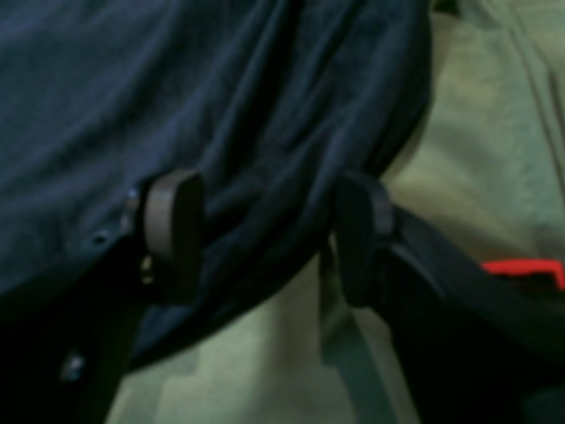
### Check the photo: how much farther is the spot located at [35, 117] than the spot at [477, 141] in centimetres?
3.1 centimetres

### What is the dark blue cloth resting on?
The dark blue cloth is resting on a pale, greenish-beige surface.

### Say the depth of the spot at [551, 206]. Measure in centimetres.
12.0 centimetres

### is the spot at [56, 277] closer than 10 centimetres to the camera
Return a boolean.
True

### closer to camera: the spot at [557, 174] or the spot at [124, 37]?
The spot at [557, 174]

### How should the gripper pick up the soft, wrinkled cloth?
It should pinch a raised fold of the cloth gently between its fingers and lift slowly.

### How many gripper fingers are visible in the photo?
Two gripper fingers are visible.

